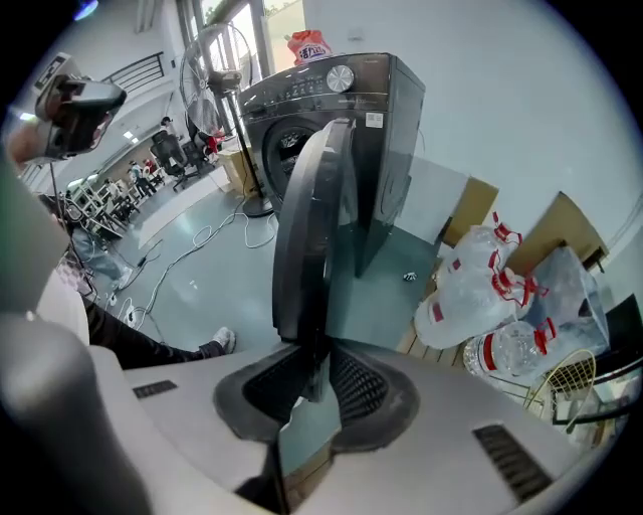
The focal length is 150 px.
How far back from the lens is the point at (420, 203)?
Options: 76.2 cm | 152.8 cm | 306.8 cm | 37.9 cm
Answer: 76.2 cm
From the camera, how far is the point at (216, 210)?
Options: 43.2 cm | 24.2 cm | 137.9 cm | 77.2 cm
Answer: 137.9 cm
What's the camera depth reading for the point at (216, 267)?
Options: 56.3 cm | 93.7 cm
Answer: 93.7 cm
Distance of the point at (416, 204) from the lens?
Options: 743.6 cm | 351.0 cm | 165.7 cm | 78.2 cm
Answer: 78.2 cm
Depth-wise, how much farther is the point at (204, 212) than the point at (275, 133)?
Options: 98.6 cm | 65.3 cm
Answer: 98.6 cm
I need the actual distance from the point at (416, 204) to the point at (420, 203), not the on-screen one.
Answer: 2.5 cm.
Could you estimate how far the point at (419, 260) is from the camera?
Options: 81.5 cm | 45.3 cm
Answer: 81.5 cm
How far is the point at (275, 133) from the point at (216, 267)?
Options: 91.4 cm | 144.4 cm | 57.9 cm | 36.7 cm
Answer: 91.4 cm
